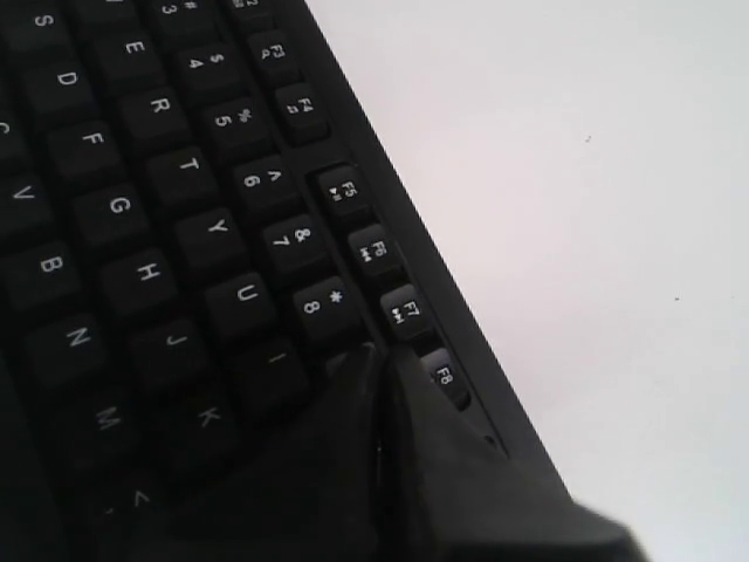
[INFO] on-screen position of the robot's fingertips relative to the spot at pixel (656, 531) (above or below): above
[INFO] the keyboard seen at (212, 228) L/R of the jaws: left
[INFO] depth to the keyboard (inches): 6
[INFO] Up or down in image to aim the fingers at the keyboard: up
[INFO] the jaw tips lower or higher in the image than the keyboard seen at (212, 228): lower
